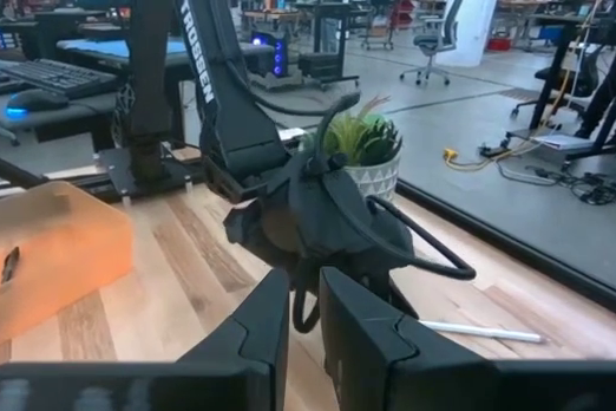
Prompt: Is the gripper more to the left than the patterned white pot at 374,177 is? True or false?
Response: True.

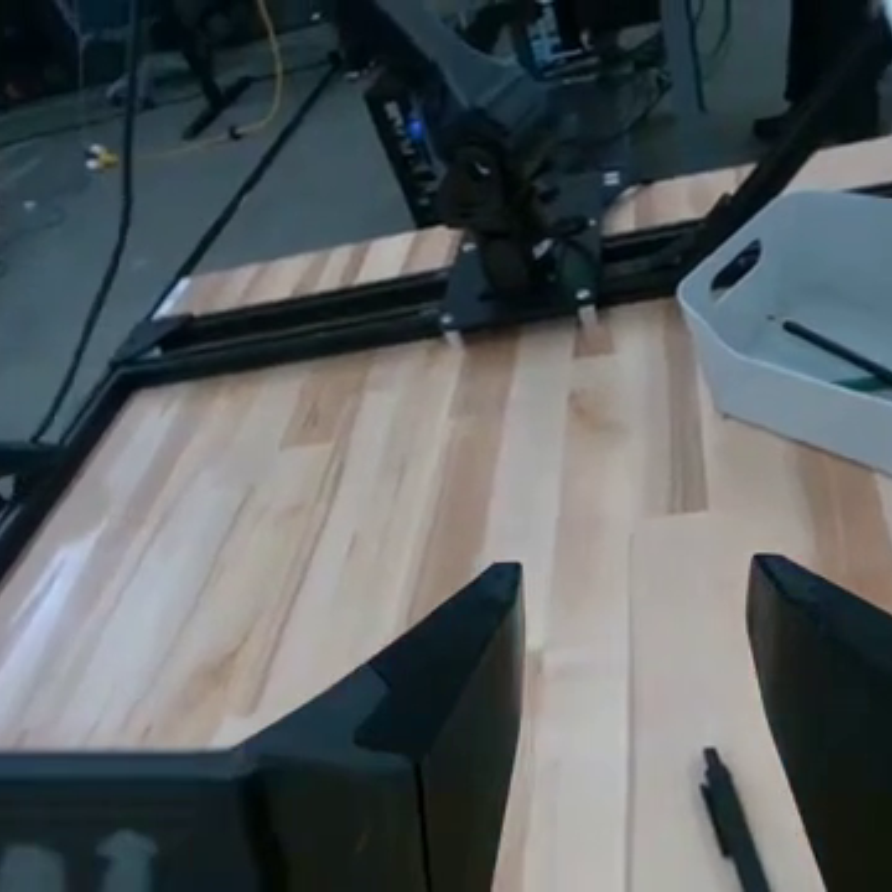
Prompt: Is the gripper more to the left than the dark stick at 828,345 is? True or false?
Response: True.

